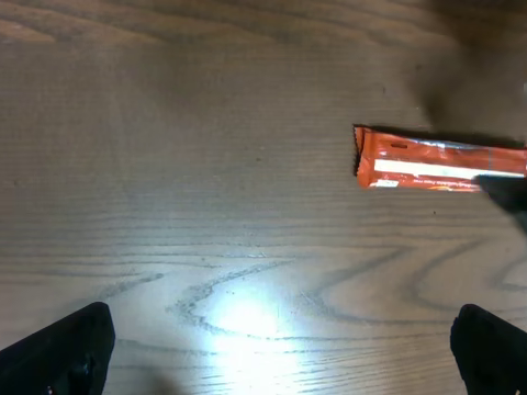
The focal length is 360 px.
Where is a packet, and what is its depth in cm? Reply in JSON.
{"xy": [407, 162], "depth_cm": 31.0}
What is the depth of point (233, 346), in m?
0.309
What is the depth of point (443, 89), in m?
0.324
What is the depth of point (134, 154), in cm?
27.4
